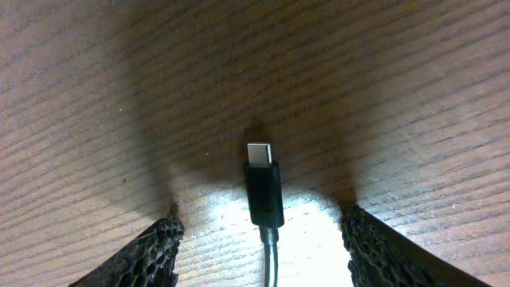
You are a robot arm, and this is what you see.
Looking through the wrist camera, the vertical separation between the gripper's forward line and the charger at (263, 195) is 2 centimeters up.
